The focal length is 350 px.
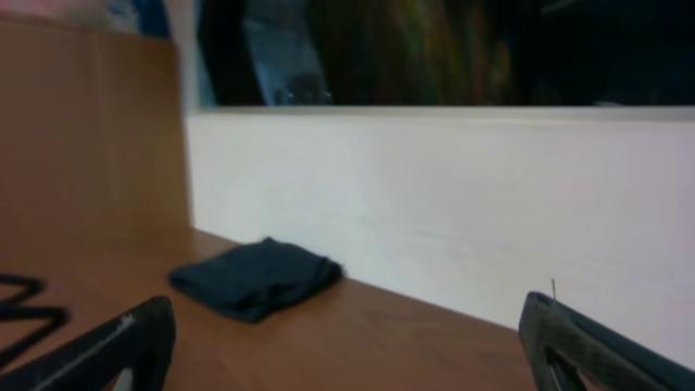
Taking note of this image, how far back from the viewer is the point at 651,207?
1.525 ft

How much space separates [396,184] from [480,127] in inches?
7.26

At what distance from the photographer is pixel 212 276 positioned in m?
0.668

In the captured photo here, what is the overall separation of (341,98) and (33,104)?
70.2 cm

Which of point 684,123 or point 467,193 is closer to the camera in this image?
point 684,123

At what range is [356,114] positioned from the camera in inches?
28.34

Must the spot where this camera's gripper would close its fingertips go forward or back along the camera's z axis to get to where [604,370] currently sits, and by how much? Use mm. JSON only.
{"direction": "back", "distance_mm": 31}

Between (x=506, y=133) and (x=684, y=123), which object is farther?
(x=506, y=133)

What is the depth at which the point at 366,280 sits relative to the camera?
0.756 metres

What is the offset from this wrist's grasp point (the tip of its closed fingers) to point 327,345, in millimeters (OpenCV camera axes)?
(-26, 204, 458)

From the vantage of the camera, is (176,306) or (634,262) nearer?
(634,262)

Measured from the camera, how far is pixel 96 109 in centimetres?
87.8

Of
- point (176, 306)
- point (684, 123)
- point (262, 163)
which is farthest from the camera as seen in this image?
point (262, 163)

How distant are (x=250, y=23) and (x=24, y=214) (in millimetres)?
694

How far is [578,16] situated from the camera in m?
0.505

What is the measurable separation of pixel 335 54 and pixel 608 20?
46.5 cm

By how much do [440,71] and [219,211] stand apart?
71.4 centimetres

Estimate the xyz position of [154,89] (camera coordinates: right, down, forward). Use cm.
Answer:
(-52.4, -28.9, 96.7)

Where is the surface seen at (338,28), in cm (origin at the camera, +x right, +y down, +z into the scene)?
(-1.2, -34.0, 72.3)

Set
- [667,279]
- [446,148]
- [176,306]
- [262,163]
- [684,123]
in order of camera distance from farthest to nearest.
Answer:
[262,163] → [176,306] → [446,148] → [667,279] → [684,123]

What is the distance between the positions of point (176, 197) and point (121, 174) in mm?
162

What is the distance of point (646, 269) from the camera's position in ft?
1.563

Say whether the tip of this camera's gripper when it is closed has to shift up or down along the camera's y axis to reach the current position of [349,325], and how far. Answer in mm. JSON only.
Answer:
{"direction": "down", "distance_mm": 191}

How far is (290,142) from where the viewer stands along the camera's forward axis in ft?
2.704

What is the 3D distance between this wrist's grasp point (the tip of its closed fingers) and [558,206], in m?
0.540

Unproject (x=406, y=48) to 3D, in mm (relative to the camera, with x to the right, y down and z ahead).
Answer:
(115, -269, 649)

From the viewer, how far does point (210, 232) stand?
1.062 meters
